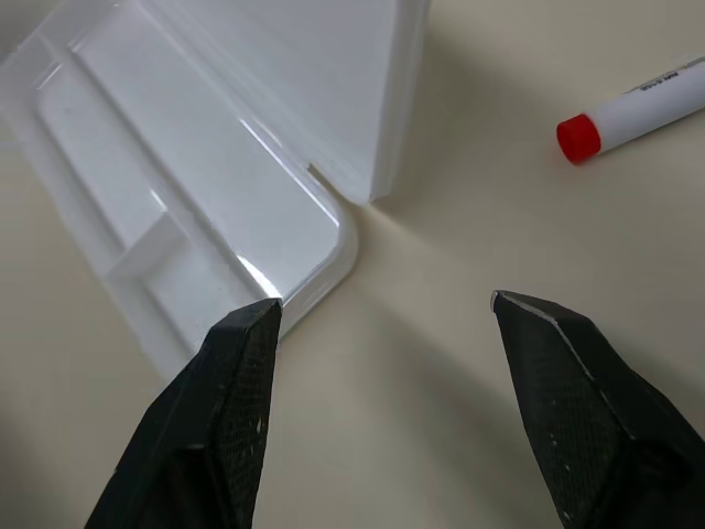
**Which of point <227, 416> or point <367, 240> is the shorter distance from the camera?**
point <227, 416>

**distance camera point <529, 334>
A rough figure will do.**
9 cm

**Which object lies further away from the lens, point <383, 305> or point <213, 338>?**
point <383, 305>

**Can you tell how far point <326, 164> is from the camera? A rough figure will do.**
15 cm

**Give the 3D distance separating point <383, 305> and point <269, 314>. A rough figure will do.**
6 cm

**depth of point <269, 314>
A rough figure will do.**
10 cm

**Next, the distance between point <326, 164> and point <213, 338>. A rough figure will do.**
9 cm

